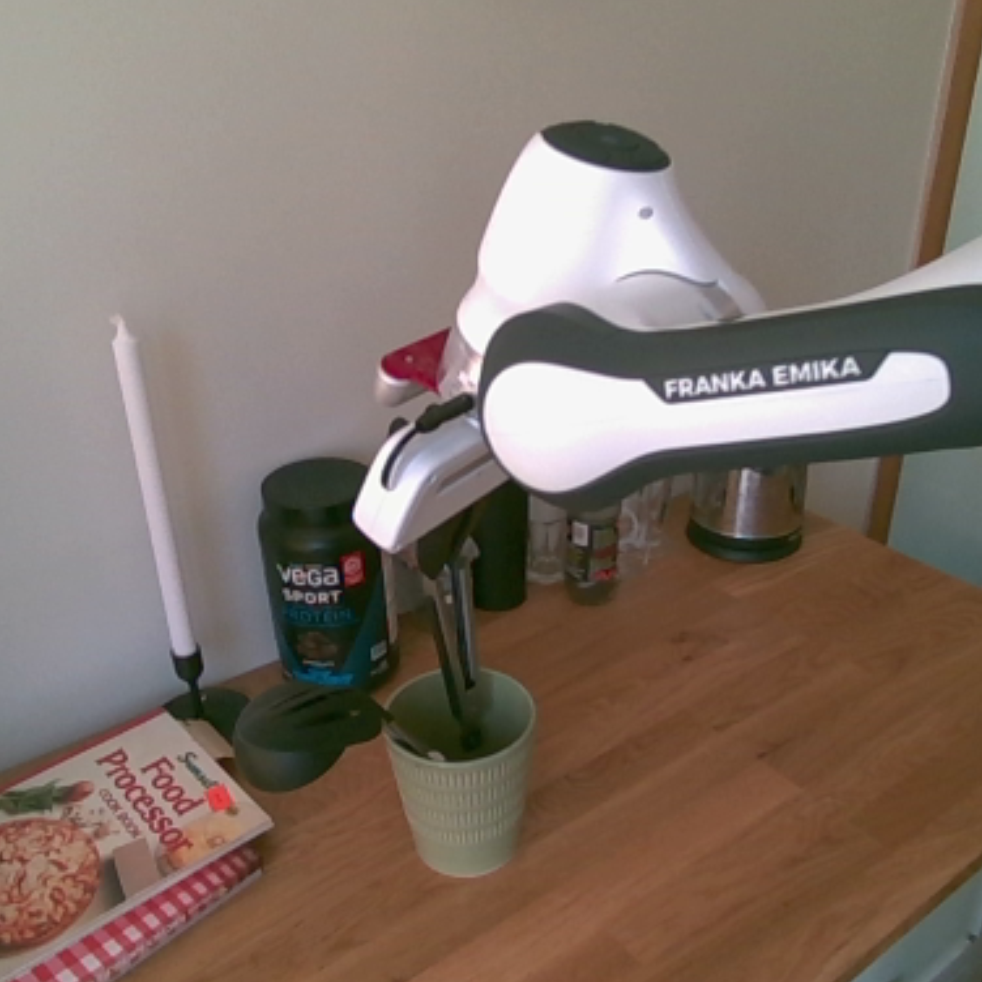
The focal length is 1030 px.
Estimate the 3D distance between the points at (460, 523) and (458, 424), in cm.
11.9
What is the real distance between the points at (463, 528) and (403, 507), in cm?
13.0
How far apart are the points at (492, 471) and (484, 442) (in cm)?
4.9
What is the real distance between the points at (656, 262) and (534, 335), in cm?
9.7
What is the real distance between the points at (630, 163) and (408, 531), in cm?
25.3
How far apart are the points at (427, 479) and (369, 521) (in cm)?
5.3
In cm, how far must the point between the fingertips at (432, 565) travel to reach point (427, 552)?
2.5
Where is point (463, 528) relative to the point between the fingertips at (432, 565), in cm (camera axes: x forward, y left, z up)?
-4.0, -2.5, 2.7
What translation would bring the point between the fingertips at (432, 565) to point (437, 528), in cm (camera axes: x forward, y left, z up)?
-5.2, -0.7, 2.6
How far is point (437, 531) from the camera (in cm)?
73.7
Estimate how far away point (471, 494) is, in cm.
68.9
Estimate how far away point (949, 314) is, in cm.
38.6
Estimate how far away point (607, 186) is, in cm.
51.9
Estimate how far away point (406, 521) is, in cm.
63.2
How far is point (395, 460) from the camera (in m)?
0.60
